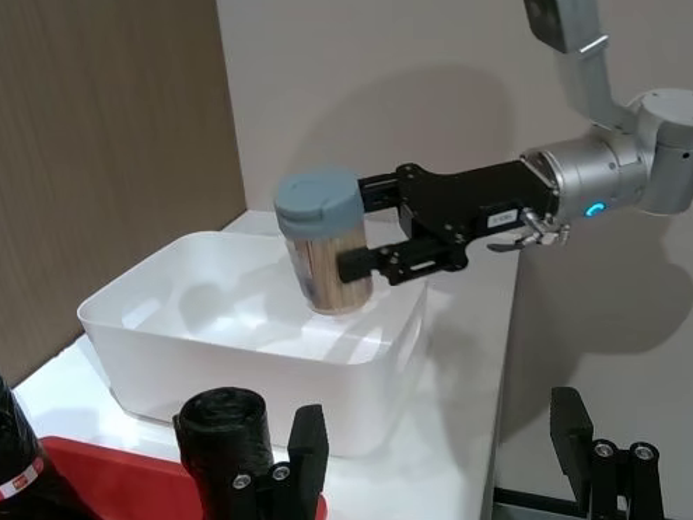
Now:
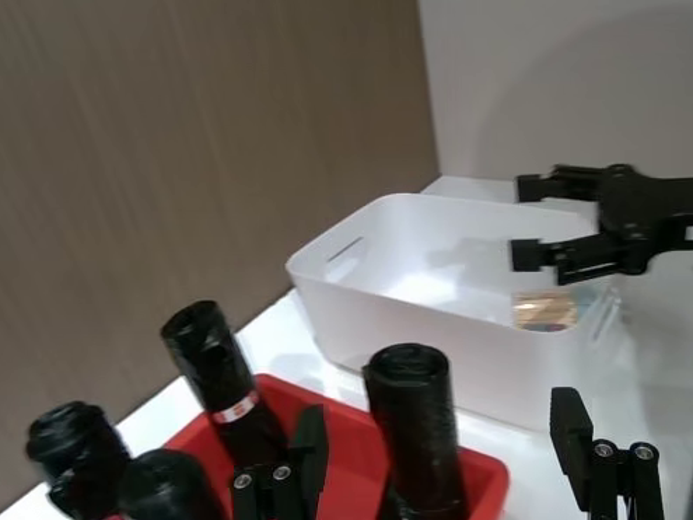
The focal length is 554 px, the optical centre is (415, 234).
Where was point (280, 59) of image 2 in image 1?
[66, 86]
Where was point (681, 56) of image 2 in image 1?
[465, 108]
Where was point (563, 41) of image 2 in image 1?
[365, 86]
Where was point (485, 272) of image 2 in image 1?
[295, 307]
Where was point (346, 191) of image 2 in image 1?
[144, 227]
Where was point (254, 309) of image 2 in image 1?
[32, 362]
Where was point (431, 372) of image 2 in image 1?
[247, 414]
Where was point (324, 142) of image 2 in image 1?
[118, 176]
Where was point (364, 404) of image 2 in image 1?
[175, 455]
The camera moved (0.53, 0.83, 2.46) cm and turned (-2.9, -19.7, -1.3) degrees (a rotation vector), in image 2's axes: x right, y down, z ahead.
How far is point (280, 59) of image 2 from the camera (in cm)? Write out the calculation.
Same point in image 1: (66, 86)
Lens distortion: small
With the camera's turn undone = (66, 86) rotated by (2.9, 19.7, 1.3) degrees = (292, 72)
Parallax in y = 72 − 59 = 13 px
Pixels from centre = 72 − 234 = -162 px
Depth = (focal length × move down − pixels from centre × move ahead) ÷ parallax = (554 × 0.83 − (-162) × 2.46) ÷ 13 = (459.82 − (-398.52)) ÷ 13 = 858.34 ÷ 13 = 66.0 cm
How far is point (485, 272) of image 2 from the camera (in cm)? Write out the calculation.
Same point in image 1: (295, 307)
Lens distortion: small
With the camera's turn undone = (295, 307) rotated by (2.9, 19.7, 1.3) degrees = (487, 277)
Parallax in y = 277 − 272 = 5 px, too small to triangulate
Estimated depth ≈ 63.5 cm
